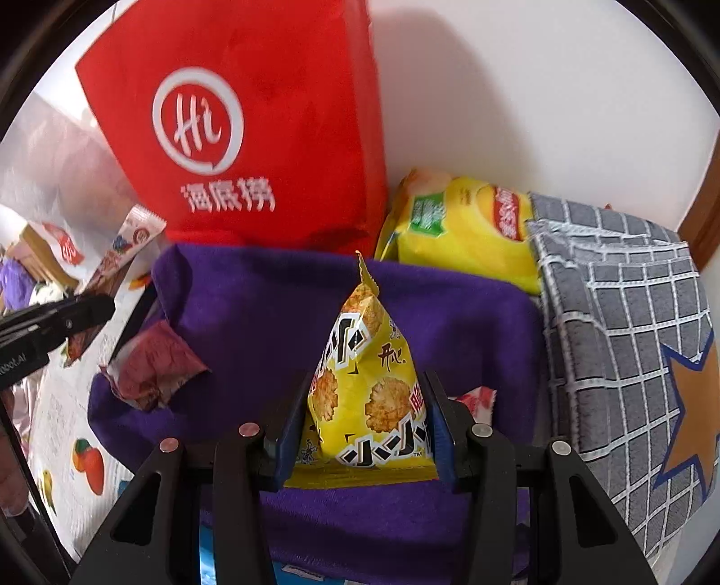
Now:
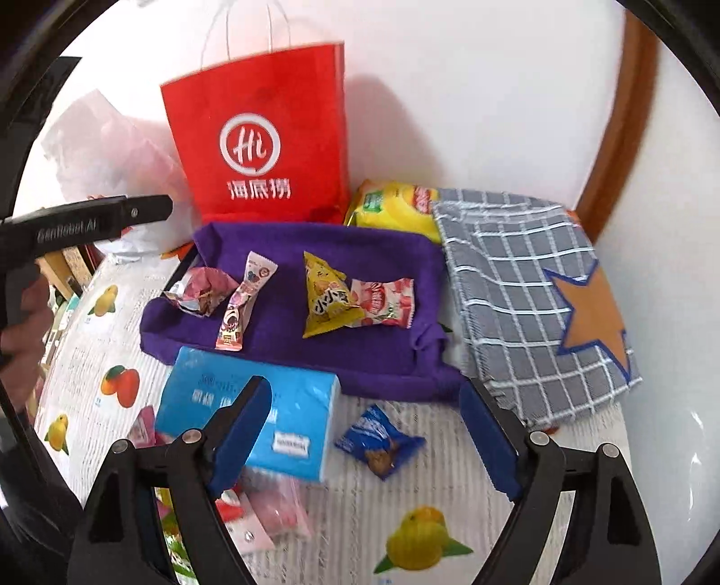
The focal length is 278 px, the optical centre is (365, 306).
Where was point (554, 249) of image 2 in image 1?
[676, 312]
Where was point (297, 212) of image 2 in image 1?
[291, 234]
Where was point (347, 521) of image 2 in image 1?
out of view
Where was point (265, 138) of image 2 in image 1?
[216, 109]
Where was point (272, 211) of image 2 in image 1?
[253, 231]
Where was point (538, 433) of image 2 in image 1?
on the gripper
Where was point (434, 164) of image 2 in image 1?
[521, 152]
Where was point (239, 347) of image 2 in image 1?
hidden
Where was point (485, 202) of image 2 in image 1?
[599, 227]
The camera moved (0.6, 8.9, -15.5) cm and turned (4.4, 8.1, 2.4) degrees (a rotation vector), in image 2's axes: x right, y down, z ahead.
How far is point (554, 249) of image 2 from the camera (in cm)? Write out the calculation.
In image 1: (676, 312)
Lens distortion: too large to triangulate
Depth ≈ 33.0 cm
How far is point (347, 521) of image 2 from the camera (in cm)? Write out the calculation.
In image 1: out of view, so can't triangulate
Depth ≈ 18.4 cm
